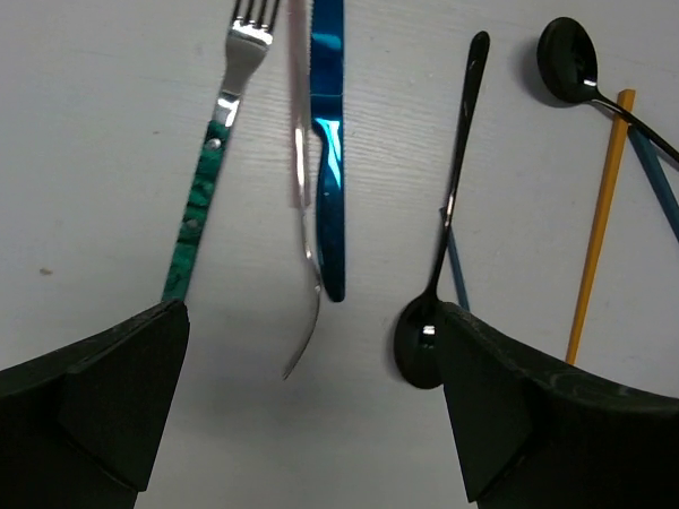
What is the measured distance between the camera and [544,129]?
273 mm

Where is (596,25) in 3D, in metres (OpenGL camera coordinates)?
(0.154, 0.137, -0.270)

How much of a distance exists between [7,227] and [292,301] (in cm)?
16.6

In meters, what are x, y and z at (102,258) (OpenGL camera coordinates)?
(-0.136, -0.002, -0.249)

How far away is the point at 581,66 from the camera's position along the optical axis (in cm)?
25.4

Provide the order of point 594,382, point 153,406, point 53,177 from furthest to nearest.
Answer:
point 53,177
point 153,406
point 594,382

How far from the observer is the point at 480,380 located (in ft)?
0.342

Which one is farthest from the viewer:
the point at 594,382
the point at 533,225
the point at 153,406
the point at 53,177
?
the point at 533,225

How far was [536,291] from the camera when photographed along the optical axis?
0.927 ft

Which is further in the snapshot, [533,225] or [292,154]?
[533,225]

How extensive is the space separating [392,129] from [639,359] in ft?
0.730

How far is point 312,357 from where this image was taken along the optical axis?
0.270m

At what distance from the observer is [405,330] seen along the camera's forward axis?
262mm

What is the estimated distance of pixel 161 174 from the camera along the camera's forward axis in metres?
0.249

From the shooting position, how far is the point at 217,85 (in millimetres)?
247

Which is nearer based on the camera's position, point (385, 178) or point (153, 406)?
point (153, 406)

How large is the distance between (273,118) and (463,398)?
19.2 cm

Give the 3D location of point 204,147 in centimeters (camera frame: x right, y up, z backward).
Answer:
(-7.4, 5.8, -24.0)

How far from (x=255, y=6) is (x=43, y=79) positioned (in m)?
0.123

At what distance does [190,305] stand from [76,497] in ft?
0.587

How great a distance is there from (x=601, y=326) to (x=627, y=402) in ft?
0.846

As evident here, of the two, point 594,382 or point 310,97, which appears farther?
point 310,97

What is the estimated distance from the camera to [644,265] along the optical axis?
28.9 centimetres
